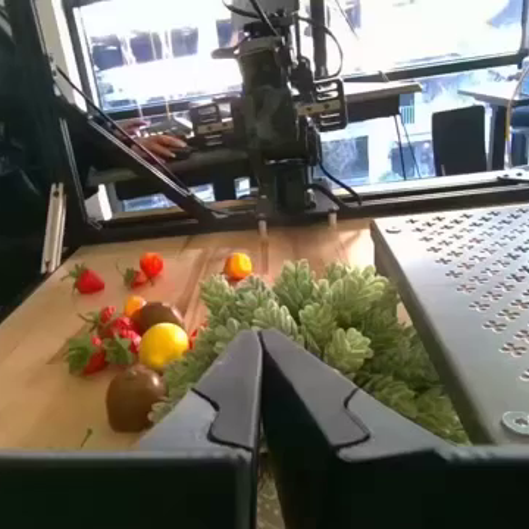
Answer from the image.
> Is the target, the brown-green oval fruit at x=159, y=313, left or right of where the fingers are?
The brown-green oval fruit at x=159, y=313? left.
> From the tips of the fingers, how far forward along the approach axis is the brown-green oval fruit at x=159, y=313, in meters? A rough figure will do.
It's 0.33 m.
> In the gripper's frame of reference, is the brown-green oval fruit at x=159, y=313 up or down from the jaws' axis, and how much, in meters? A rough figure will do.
It's 0.16 m down in the gripper's frame.
